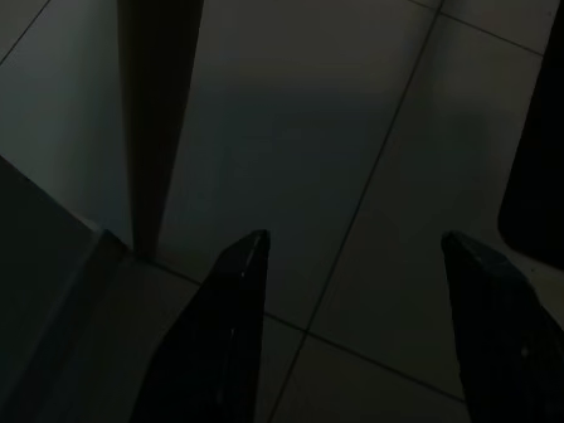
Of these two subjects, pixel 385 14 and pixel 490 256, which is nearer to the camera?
pixel 490 256

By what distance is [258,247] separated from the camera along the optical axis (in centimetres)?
10.2

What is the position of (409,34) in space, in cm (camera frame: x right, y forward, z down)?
(23.0, 88.3, -31.8)

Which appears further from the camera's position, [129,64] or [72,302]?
[72,302]

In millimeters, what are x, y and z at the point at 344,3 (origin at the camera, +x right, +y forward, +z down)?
(112, 892, -376)

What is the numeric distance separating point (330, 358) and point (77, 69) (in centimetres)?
61.4

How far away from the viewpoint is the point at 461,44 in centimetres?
87.7

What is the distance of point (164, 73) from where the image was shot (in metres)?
0.357

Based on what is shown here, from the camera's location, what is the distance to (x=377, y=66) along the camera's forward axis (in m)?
0.866

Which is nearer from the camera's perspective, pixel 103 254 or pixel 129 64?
pixel 129 64

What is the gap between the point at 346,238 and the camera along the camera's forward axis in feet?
2.539

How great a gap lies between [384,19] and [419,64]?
0.109 metres

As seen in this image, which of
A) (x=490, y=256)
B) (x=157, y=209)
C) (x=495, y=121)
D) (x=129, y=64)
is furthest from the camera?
(x=495, y=121)

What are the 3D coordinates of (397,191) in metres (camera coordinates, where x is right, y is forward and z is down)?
(0.184, 0.798, -0.031)

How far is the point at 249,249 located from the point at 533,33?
3.200 feet

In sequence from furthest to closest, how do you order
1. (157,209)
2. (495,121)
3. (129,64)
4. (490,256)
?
1. (495,121)
2. (157,209)
3. (129,64)
4. (490,256)

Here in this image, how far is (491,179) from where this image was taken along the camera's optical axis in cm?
80.6

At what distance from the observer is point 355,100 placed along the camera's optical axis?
2.759 ft

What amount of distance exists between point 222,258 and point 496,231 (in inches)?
30.33

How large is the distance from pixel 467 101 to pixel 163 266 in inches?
22.41

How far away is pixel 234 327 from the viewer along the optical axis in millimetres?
78

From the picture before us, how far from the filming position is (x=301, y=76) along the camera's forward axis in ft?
2.805

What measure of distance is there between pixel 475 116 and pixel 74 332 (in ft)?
2.308
